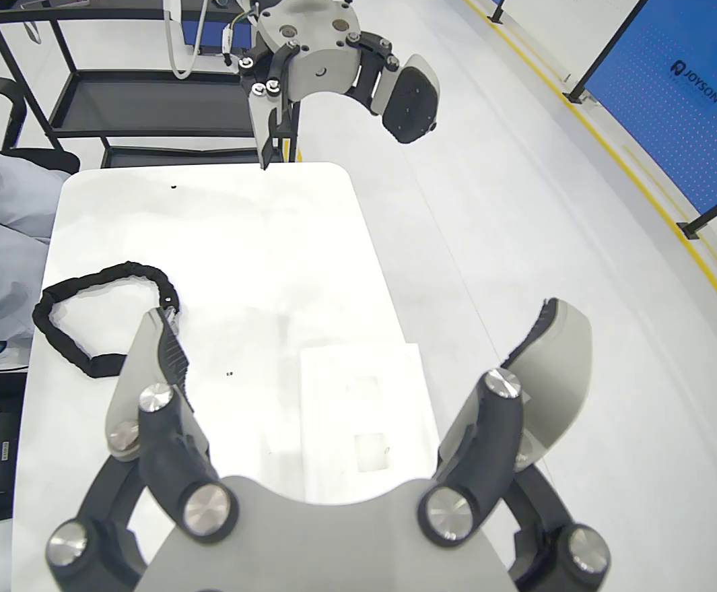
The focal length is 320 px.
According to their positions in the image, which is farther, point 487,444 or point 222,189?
point 222,189

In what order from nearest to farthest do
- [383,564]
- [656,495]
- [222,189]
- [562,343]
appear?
[383,564] → [562,343] → [222,189] → [656,495]

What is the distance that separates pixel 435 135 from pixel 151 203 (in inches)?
72.47

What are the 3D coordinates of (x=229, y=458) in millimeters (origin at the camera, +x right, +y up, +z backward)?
(-185, -231, -448)

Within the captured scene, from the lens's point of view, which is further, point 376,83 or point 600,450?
point 600,450

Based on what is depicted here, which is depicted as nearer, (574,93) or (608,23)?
(608,23)

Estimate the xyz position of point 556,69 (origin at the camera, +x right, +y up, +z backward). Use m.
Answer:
(1.849, 2.117, -2.906)

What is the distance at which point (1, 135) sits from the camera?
1321mm

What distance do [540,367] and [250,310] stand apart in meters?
0.527

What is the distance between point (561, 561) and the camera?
0.064m

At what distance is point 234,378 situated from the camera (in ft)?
1.633

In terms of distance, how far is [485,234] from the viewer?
1.669m

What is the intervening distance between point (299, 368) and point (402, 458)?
207 mm

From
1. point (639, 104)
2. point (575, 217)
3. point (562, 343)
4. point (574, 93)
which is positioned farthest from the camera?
point (574, 93)

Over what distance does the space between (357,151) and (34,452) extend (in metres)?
1.746

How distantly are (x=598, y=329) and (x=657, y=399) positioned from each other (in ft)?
1.255

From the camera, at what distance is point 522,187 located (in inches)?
76.35

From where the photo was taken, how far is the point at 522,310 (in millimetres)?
1483

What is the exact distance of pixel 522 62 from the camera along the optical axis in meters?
2.916

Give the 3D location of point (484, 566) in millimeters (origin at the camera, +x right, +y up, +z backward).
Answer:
(22, -46, -55)

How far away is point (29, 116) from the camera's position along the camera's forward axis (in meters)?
1.391

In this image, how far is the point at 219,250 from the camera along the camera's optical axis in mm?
592

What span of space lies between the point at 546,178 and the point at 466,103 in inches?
31.49
